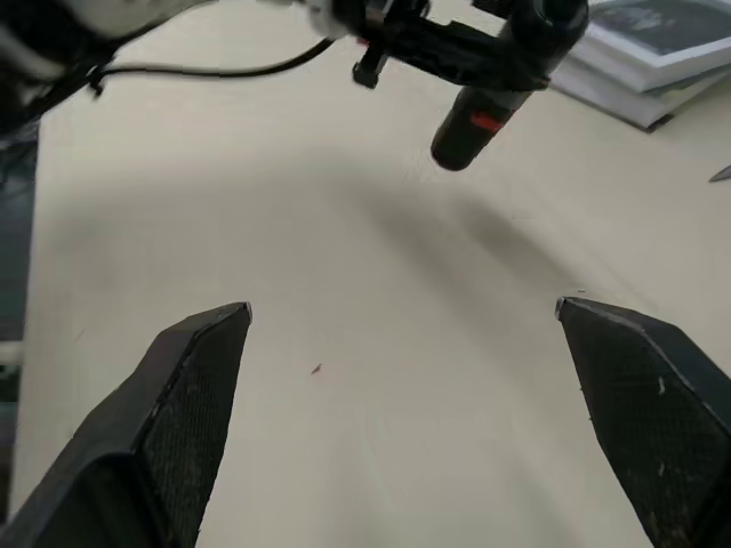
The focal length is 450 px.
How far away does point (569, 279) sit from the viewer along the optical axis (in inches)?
12.62

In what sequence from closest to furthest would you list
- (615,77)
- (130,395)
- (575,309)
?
(130,395) < (575,309) < (615,77)

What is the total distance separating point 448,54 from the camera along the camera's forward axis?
22.0 centimetres

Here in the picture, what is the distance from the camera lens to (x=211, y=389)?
78mm

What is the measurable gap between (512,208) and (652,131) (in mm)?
218

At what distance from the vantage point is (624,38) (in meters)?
0.457

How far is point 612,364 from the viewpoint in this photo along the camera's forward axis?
0.081 m

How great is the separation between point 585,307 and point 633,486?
0.110 feet

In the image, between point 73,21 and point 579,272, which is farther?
point 579,272

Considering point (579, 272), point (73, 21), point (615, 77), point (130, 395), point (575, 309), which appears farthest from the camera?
point (615, 77)

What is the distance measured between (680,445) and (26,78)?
0.303m

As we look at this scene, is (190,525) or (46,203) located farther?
(46,203)

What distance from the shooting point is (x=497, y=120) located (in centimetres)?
24.8

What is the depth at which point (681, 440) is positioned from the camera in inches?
2.48

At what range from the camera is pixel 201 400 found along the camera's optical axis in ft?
0.240

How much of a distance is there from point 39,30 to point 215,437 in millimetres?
244

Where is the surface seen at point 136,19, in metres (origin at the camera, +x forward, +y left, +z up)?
(0.235, 0.119, 0.135)

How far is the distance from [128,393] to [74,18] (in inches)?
9.50

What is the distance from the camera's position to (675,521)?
2.52 inches

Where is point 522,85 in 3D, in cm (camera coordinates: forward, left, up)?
(22.1, -8.0, 9.4)

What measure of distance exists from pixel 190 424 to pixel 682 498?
0.072m

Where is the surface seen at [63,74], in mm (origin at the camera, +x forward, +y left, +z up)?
(241, 161, 108)

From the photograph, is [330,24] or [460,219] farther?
[460,219]
